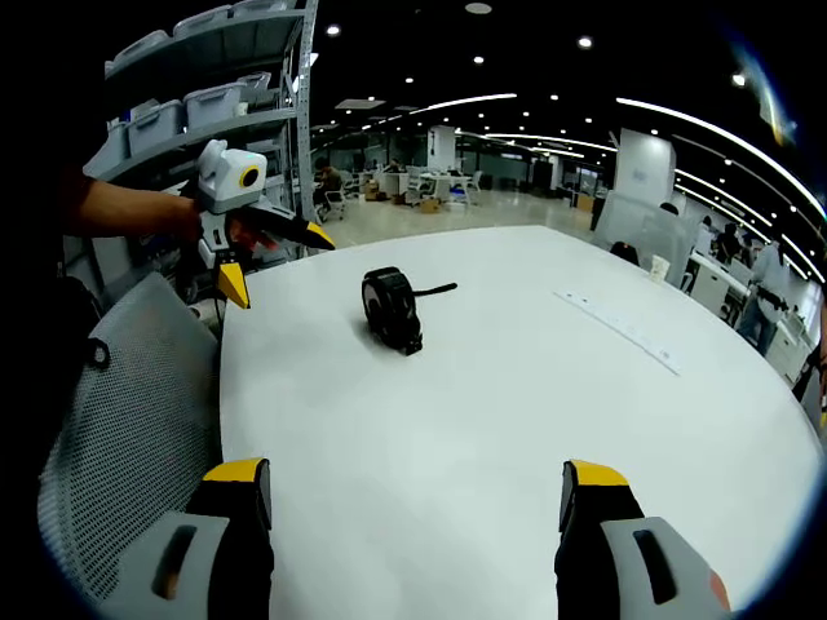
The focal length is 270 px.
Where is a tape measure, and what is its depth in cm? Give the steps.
Pixel: (390, 306)
Opposite edges: (392, 347), (409, 282)
Apparent span = sqrt((409 - 392)^2 + (347 - 282)^2) = 67 px
Real span: about 8.2 cm
Depth = focal length * real span / apparent span = 270 * 8.2 / 67 = 33.0 cm
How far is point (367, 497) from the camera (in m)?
0.18
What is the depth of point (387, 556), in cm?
14.5
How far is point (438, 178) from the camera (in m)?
4.31
